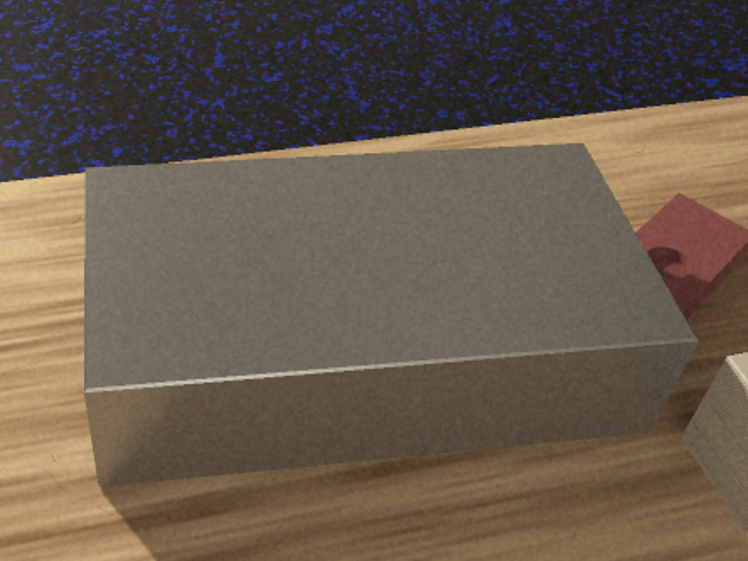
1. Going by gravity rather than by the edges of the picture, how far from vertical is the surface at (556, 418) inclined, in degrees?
0
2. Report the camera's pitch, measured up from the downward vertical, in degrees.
45
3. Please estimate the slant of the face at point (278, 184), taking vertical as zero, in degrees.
90
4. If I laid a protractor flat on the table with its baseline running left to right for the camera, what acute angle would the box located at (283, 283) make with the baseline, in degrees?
12
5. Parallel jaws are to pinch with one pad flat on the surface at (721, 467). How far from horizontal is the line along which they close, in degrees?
0
